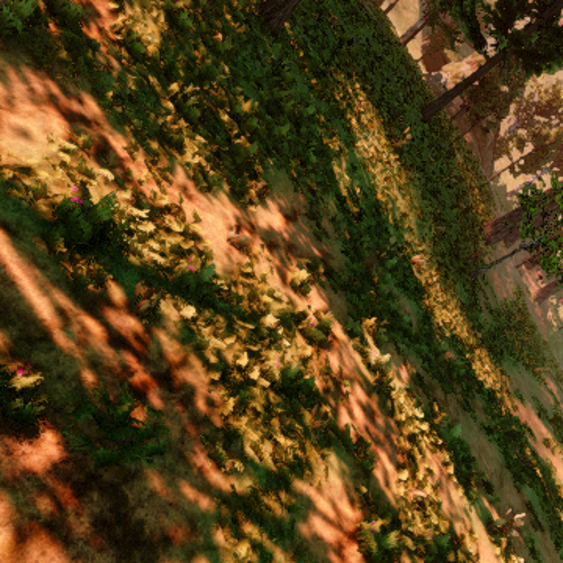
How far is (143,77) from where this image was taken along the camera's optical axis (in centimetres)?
924

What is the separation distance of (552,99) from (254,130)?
39.9m

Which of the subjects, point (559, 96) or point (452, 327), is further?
point (559, 96)

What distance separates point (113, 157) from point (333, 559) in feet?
20.0

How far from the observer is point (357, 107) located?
17.5m

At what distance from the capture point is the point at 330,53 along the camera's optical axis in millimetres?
17698

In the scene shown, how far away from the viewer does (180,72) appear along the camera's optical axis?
33.6 ft

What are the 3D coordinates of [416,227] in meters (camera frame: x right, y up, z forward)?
(4.78, 1.74, 18.03)

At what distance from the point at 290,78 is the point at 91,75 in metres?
6.71

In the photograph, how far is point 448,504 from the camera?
8857mm

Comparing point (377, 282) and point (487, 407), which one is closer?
point (377, 282)

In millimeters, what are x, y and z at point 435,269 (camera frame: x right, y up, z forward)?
(5604, 289, 18305)

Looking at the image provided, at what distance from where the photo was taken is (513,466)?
42.7 ft

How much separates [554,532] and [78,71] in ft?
49.9

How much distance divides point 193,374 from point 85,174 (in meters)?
2.86

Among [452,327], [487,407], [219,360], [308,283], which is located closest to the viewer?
[219,360]

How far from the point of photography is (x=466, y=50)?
50.1 meters

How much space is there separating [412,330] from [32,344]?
10.0 metres

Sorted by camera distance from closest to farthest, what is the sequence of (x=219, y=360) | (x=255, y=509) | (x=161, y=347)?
1. (x=255, y=509)
2. (x=161, y=347)
3. (x=219, y=360)

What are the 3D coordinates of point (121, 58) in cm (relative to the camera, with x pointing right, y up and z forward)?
(-254, 343, 885)

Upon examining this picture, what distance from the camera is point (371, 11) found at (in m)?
23.6

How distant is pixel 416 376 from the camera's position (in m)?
11.3

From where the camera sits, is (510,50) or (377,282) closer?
(377,282)
